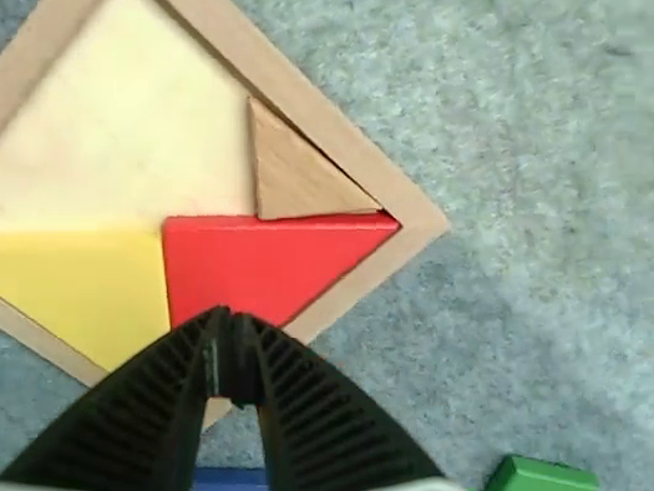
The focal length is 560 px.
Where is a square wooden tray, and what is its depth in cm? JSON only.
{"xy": [0, 94], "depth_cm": 14.3}
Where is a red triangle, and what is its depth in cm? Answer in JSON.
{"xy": [263, 261], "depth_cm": 16.3}
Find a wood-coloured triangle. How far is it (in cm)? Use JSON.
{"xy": [299, 175], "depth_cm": 15.5}
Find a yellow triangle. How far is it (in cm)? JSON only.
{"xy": [64, 287], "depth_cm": 16.8}
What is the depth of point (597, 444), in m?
0.204
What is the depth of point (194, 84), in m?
0.148
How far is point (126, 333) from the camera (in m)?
0.175
